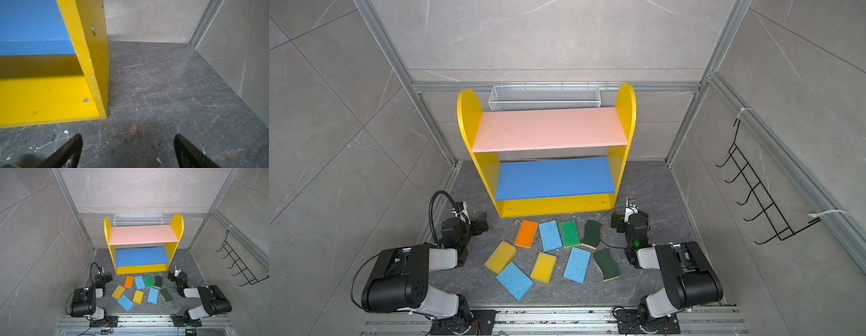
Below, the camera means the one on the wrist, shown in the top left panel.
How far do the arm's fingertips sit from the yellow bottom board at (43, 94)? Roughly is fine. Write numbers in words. twenty-one centimetres
